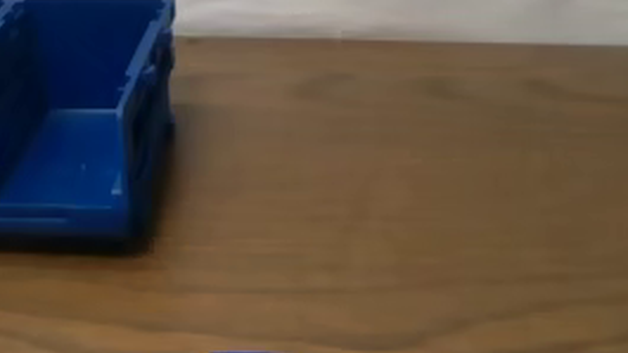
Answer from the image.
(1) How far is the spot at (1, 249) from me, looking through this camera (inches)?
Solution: Maybe 15.1 inches.
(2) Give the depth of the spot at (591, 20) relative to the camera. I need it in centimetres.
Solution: It's about 60.8 centimetres away.
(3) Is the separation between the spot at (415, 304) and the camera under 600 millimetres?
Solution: Yes.
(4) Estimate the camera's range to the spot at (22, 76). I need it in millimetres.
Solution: 448 millimetres from the camera.
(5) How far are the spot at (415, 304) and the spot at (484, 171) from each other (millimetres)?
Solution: Around 130 millimetres.
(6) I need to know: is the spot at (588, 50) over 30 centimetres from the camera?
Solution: Yes.
